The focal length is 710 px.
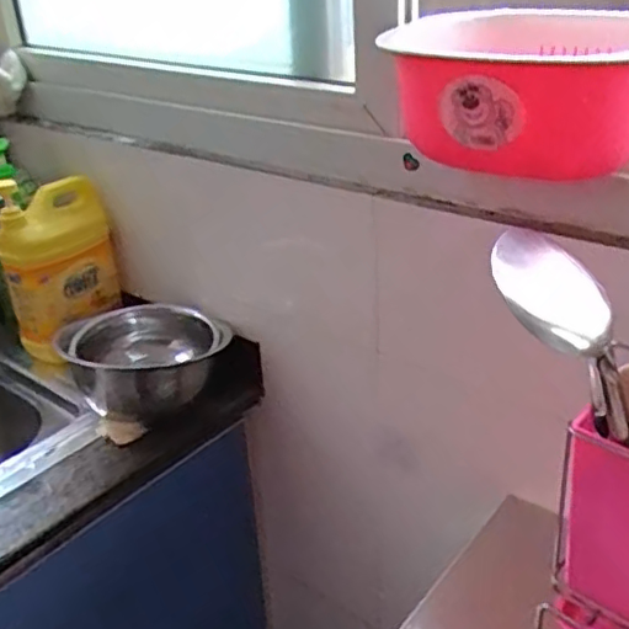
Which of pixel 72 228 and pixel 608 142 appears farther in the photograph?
pixel 72 228

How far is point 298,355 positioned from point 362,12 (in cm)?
44.4

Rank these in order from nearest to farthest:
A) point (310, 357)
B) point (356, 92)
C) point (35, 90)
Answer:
point (356, 92) < point (310, 357) < point (35, 90)

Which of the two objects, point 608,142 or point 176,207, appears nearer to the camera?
point 608,142

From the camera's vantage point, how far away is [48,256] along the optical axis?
0.971 m

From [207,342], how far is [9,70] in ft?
1.696

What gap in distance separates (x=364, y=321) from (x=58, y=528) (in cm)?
39.8

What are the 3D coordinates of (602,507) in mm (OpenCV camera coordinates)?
(213, 143, 524)

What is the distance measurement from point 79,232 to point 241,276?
0.758ft

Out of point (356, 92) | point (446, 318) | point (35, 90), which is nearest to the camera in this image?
point (356, 92)

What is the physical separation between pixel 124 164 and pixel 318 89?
0.383 m

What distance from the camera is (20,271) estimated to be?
3.156 ft

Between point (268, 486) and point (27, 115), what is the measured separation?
65.6cm

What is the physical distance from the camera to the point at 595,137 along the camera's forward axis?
0.531m

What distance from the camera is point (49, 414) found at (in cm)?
94.9

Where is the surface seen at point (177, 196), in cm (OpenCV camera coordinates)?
(-18.6, -16.1, 97.2)

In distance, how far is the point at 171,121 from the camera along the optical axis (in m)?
0.904

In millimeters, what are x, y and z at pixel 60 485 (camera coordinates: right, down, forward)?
(-276, 186, 801)

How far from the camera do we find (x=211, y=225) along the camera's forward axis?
0.974 meters

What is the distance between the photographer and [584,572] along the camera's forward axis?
1.807 ft

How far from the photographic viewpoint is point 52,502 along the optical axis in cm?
78.3

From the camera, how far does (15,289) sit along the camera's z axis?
981mm

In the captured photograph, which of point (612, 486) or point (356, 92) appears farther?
point (356, 92)
